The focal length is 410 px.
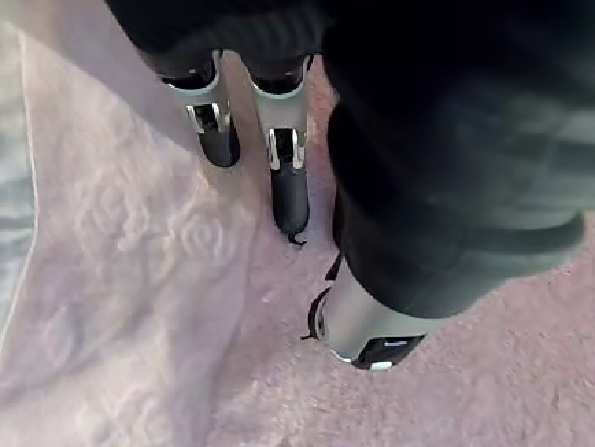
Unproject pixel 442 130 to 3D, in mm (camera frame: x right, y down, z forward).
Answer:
(20, -13, 57)

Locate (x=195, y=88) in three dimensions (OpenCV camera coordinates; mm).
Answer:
(-34, -45, 146)

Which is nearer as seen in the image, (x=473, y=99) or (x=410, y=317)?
(x=473, y=99)

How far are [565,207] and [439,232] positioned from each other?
1.9cm

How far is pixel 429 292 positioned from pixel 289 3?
0.188ft

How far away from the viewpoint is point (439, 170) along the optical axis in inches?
2.36

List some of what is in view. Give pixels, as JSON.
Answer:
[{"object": "pink towel", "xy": [137, 342]}]

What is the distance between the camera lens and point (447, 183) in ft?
0.20

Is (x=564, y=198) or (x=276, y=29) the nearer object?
(x=564, y=198)

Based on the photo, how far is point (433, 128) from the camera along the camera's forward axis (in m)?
0.06

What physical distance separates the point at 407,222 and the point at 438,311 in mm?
22

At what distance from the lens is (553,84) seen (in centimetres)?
4.7

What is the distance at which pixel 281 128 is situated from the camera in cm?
15.9

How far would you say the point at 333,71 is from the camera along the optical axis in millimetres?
70

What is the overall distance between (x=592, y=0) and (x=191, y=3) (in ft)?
0.24

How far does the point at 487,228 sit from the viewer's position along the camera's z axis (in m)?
0.06

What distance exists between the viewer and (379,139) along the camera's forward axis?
6.6 centimetres

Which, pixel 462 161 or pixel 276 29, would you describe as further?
pixel 276 29
